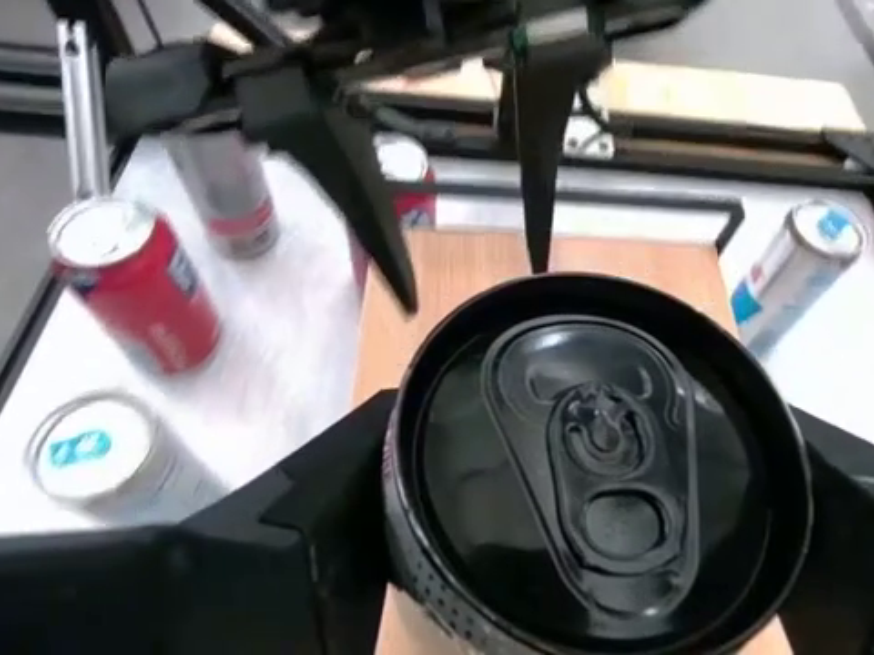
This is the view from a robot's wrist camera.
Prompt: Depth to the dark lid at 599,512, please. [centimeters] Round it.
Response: 8 centimeters

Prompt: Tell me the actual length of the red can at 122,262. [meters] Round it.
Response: 0.12 meters

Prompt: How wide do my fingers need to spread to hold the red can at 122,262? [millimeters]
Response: 63 millimeters

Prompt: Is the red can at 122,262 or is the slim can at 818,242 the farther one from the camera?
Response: the slim can

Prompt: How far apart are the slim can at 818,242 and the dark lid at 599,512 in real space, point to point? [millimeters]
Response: 361 millimeters

